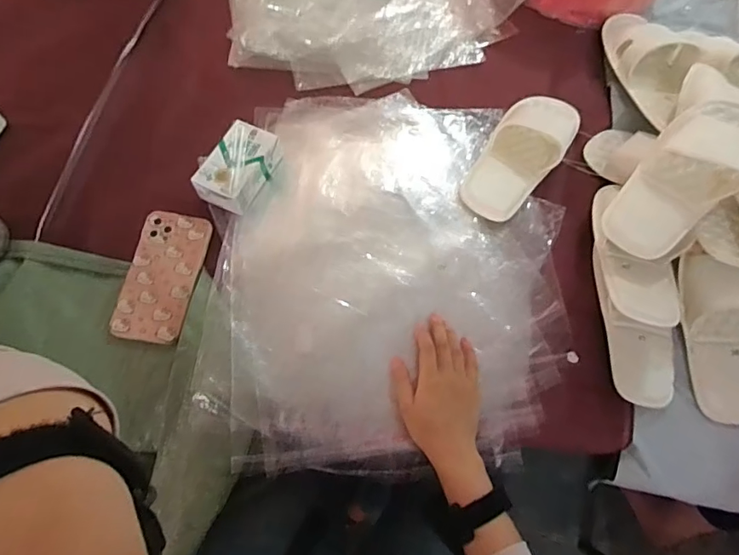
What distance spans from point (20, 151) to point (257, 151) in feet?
1.082

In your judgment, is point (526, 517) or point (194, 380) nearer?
point (194, 380)

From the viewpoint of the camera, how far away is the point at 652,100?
694 mm

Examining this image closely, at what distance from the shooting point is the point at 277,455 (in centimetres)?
50.8

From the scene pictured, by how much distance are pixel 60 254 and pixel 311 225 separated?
295mm

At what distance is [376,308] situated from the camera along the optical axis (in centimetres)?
57.3

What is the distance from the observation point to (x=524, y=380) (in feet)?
1.839

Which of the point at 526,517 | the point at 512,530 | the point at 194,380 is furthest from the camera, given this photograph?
the point at 526,517

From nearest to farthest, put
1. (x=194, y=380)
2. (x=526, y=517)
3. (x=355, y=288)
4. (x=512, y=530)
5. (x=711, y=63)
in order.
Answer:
(x=512, y=530) < (x=194, y=380) < (x=355, y=288) < (x=711, y=63) < (x=526, y=517)

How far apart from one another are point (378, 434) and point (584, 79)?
60.2cm

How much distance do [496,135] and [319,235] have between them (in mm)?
291

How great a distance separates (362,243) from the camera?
59.7 cm

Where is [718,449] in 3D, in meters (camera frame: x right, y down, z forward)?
(0.390, 0.191, 0.547)

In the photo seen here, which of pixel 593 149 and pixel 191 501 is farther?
pixel 593 149

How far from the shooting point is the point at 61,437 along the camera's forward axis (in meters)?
0.184

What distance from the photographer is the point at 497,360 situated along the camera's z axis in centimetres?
57.0

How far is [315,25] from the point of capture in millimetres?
718

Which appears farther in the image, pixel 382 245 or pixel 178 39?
pixel 178 39

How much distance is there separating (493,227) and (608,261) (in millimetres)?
140

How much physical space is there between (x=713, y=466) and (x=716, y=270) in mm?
218

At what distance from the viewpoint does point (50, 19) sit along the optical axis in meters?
0.681

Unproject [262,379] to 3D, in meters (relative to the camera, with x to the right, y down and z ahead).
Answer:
(-0.115, 0.109, 0.528)

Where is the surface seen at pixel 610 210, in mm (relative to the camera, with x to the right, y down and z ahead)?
(279, -78, 570)
